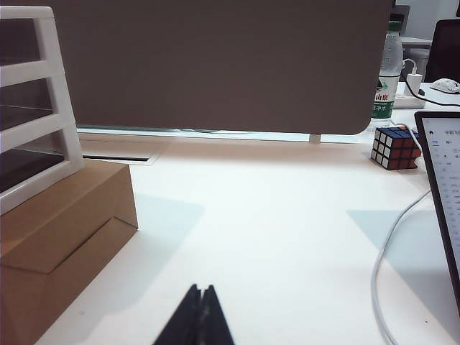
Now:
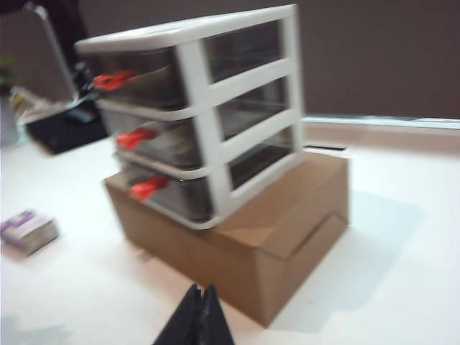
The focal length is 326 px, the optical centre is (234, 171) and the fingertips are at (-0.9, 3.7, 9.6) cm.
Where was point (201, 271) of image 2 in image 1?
out of view
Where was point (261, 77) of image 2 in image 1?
[8, 77]
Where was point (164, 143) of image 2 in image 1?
out of view
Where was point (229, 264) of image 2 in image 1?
out of view
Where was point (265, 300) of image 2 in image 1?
[17, 321]
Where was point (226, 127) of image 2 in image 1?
out of view
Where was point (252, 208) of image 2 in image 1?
[6, 221]
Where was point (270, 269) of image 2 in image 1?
[23, 286]
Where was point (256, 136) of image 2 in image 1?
[4, 142]
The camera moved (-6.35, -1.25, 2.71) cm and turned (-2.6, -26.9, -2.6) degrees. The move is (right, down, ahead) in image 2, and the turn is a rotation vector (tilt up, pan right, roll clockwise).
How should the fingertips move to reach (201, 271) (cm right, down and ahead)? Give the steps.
Match in image 1: out of view, so can't triangulate
Estimated depth ≈ 32.6 cm
Right of the camera = (x − centre x) × depth ÷ focal length = (201 − 234) × 32.6 ÷ 326 = -3.3 cm
Down from the camera = (y − centre y) × depth ÷ focal length = (271 − 171) × 32.6 ÷ 326 = 10.0 cm
Offset = (right, down, depth) − fingertips = (-3.3, 10.0, 32.6) − (-0.9, 3.7, 9.6) = (-2.4, 6.3, 23.0) cm
If I closed now, would that point be between the fingertips? no
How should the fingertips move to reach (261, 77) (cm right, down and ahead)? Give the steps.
Match in image 1: (8, 77)
Lens distortion: small
With the camera's turn undone = (8, 77) rotated by (2.6, 26.9, 2.6) degrees = (192, 73)
Disparity in x = 192 − 261 = -69 px
Pixels from centre = 192 − 234 = -42 px
Depth = (focal length × move right − pixels from centre × move ahead) ÷ disparity = (326 × (-6.35) − (-42) × 2.71) ÷ (-69) = (-2070.1 − (-113.82)) ÷ (-69) = -1956.28 ÷ (-69) = 28.4 cm
Right of the camera = (x − centre x) × depth ÷ focal length = (261 − 234) × 28.4 ÷ 326 = 2.4 cm
Down from the camera = (y − centre y) × depth ÷ focal length = (77 − 171) × 28.4 ÷ 326 = -8.2 cm
Offset = (right, down, depth) − fingertips = (2.4, -8.2, 28.4) − (-0.9, 3.7, 9.6) = (3.3, -11.9, 18.8) cm
If I closed now, would that point be between the fingertips? no
